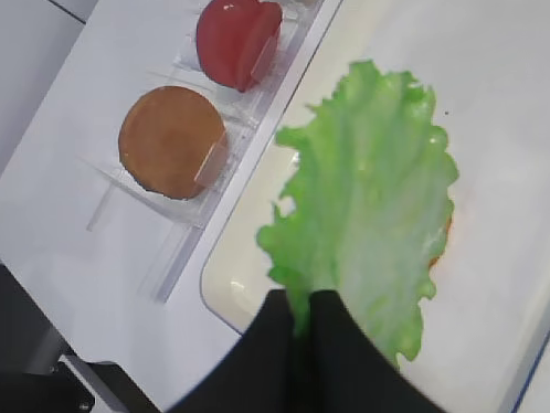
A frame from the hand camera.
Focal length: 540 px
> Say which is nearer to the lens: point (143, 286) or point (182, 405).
Point (182, 405) is closer to the camera.
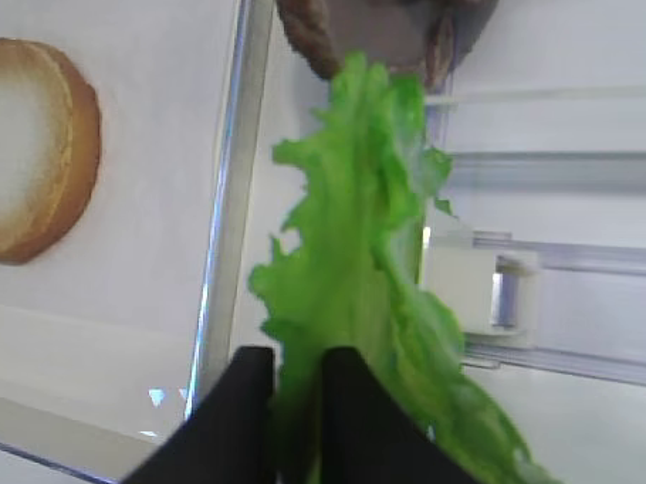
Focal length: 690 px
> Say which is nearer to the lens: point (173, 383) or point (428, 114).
Point (428, 114) is closer to the camera.
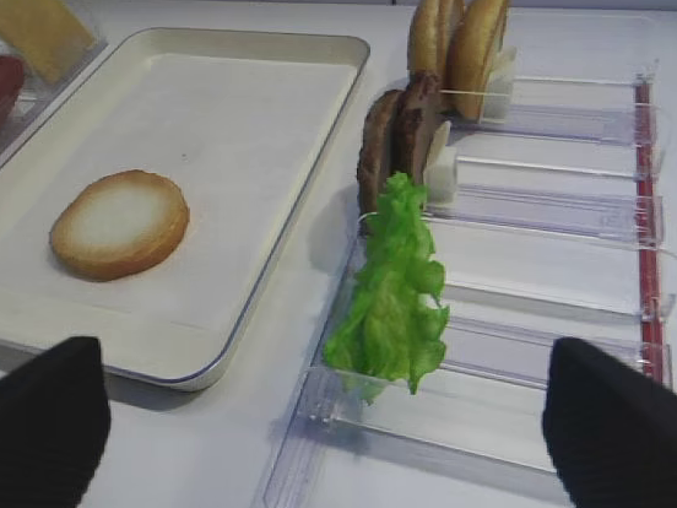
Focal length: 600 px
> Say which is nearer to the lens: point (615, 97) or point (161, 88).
Point (615, 97) is closer to the camera.
